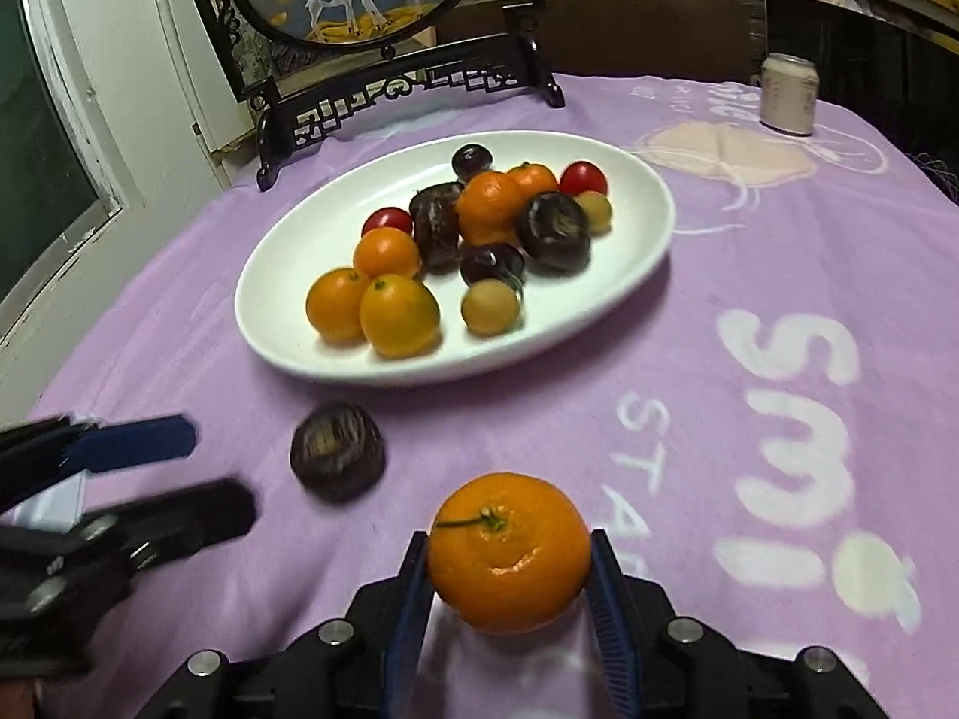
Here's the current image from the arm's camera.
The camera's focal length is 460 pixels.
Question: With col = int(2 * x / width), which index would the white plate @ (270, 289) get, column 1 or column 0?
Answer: column 0

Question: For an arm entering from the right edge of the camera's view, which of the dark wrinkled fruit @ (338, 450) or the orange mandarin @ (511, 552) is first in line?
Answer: the orange mandarin

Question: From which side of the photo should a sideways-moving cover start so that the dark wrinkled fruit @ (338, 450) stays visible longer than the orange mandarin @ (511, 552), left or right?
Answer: right

